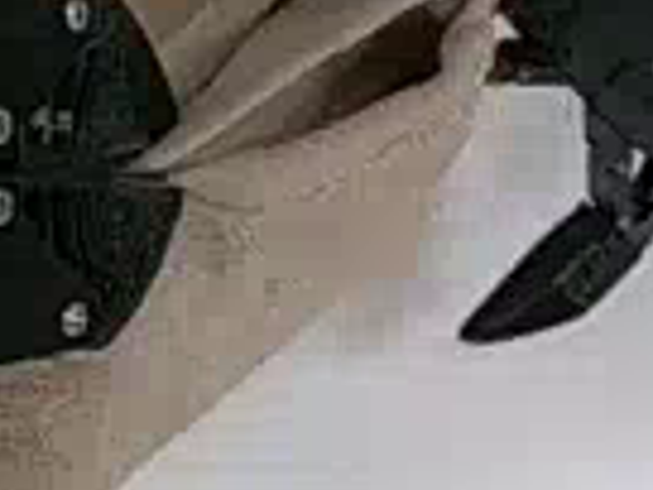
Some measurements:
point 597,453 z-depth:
59.5 cm.
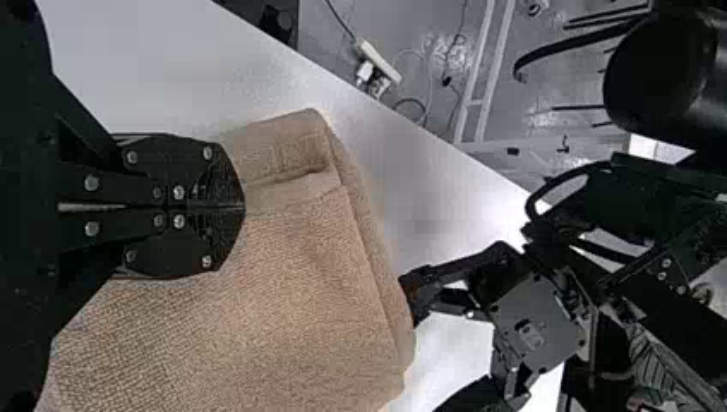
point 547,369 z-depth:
26.6 cm.
